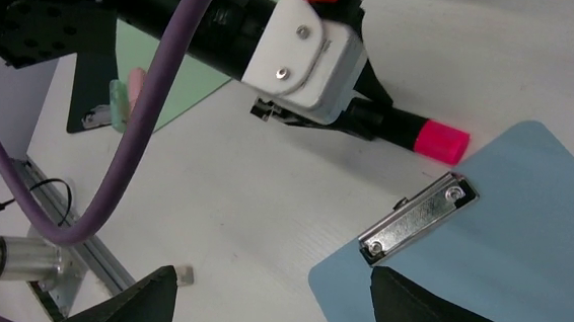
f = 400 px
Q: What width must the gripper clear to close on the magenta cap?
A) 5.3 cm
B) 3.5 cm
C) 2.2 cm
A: B
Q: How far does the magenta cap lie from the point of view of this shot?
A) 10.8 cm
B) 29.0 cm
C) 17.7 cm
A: B
